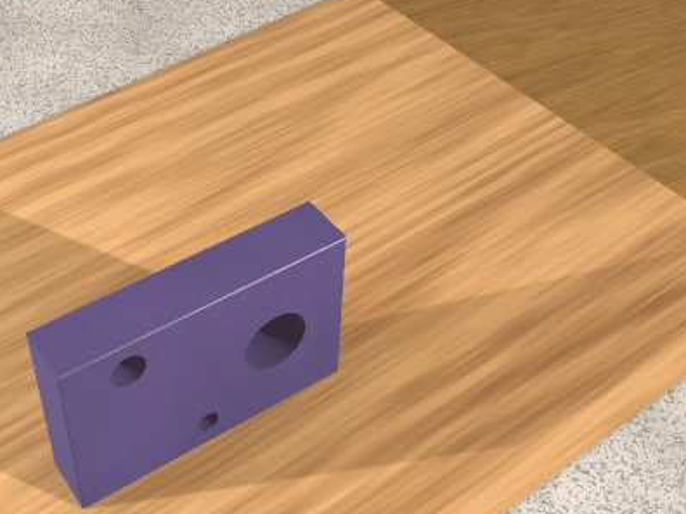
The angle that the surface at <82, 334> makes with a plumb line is 90°.
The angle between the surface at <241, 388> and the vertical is 0°.
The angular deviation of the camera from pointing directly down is 45°.
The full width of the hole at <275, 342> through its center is 0.027 meters.
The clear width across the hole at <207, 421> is 0.009 meters.
